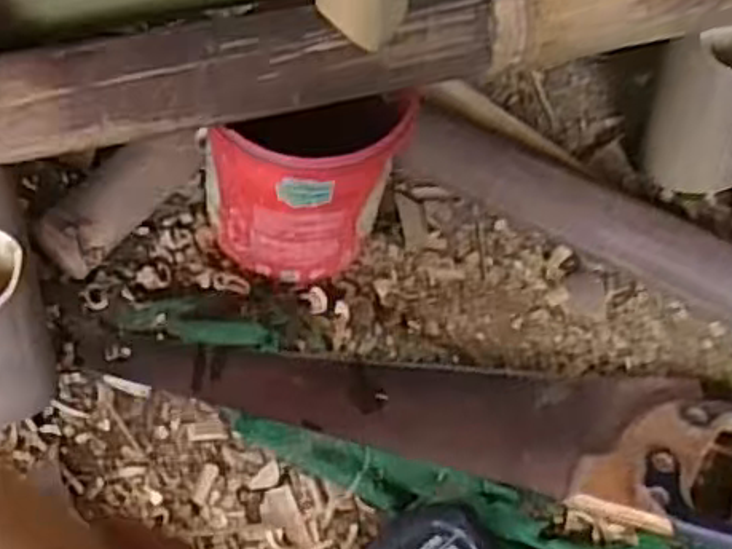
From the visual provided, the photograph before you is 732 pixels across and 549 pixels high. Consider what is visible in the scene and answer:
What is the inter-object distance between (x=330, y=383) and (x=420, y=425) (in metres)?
0.069

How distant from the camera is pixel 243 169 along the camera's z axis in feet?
2.047

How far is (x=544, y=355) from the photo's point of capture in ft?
2.462

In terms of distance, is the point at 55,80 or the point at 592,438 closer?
the point at 55,80

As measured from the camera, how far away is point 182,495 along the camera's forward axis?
642mm

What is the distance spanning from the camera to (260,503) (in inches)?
25.41

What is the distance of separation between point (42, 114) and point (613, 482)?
443 mm

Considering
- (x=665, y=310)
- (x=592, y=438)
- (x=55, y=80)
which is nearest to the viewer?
(x=55, y=80)

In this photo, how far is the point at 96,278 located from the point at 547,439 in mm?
345

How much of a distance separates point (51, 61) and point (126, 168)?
7.25 inches

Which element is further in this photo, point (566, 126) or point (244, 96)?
point (566, 126)

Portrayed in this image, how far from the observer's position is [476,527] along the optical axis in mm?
634

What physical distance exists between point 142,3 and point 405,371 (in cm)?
31.2

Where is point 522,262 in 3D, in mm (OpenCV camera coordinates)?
(117, -7, 786)

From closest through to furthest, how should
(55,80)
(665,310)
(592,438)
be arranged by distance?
(55,80) < (592,438) < (665,310)

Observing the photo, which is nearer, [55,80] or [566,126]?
[55,80]

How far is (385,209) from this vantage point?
78.2cm

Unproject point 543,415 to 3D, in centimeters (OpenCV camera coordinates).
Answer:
(12.1, 10.2, 69.9)

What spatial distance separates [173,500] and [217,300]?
0.491 feet

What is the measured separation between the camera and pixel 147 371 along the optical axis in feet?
2.173

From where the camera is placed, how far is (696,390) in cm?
73.0

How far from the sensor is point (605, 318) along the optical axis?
2.523 ft

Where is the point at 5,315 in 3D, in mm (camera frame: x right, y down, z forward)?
(-228, 25, 568)
